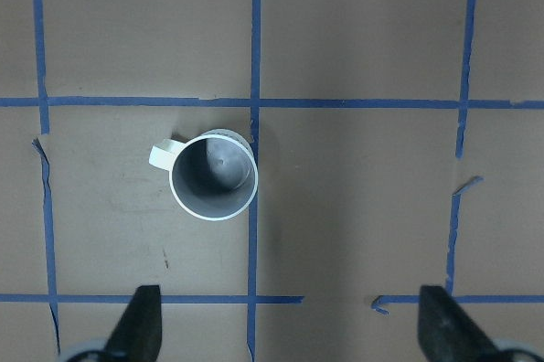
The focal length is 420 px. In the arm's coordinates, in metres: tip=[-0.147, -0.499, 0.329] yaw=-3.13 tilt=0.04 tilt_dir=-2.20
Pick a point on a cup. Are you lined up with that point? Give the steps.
Cup: pixel (211, 169)
Going straight down, the gripper lands at: (260, 170)
Offset right in the picture ≈ -0.056 m
Offset up in the picture ≈ 0.002 m
Picture right, in the arm's axes = (cos(yaw), sin(yaw)) = (cos(-3.13), sin(-3.13)) = (-1.000, -0.012)
Picture up, in the arm's axes = (-sin(yaw), cos(yaw)) = (0.012, -1.000)
Move = offset right × picture right + offset up × picture up = -0.056 × (-1.000, -0.012) + 0.002 × (0.012, -1.000) = (0.056, -0.001) m
Target = tip + move = (-0.147, -0.499) + (0.056, -0.001) = (-0.091, -0.500) m
Length of the move = √(0.056² + (-0.001)²) = 0.056 m
Lined up (within 0.02 m)? 0.056 ≥ 0.02, so no
